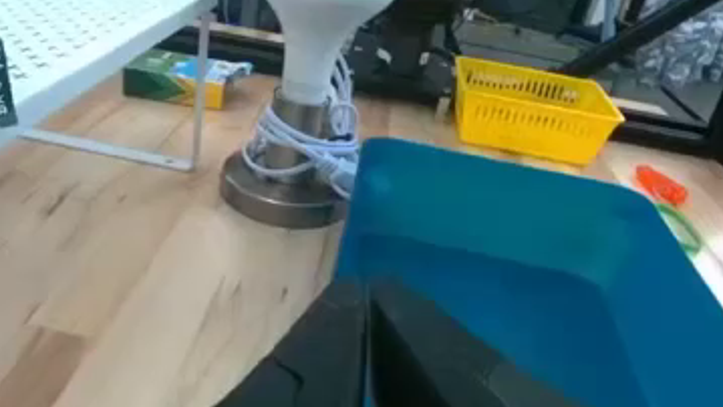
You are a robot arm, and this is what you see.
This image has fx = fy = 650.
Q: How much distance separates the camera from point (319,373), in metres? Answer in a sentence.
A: In this image, the depth of point (319,373) is roughly 0.070 metres.
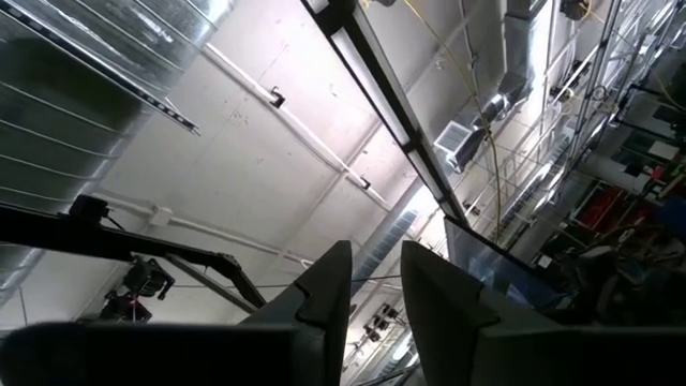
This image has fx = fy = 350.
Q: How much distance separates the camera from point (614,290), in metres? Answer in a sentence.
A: In this image, the depth of point (614,290) is roughly 0.500 metres.
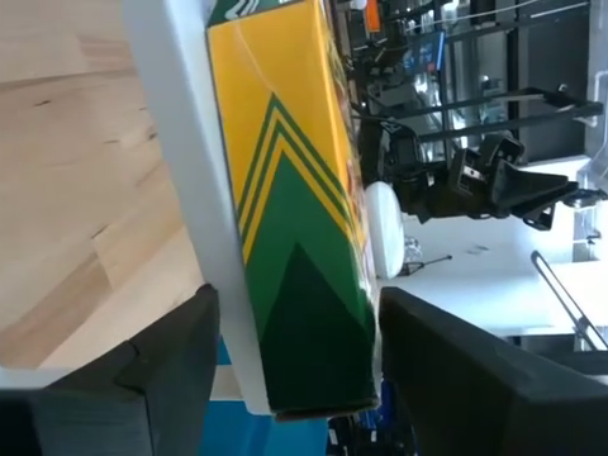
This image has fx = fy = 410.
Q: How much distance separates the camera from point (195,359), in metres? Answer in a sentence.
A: In this image, the depth of point (195,359) is roughly 0.078 metres.
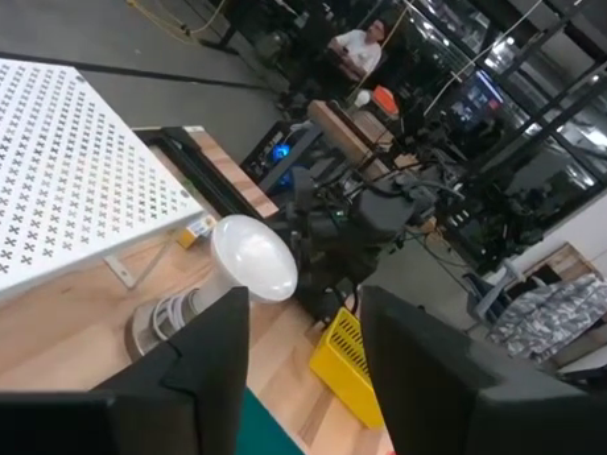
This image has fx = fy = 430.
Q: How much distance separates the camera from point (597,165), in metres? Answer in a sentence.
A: In this image, the depth of point (597,165) is roughly 4.112 metres.
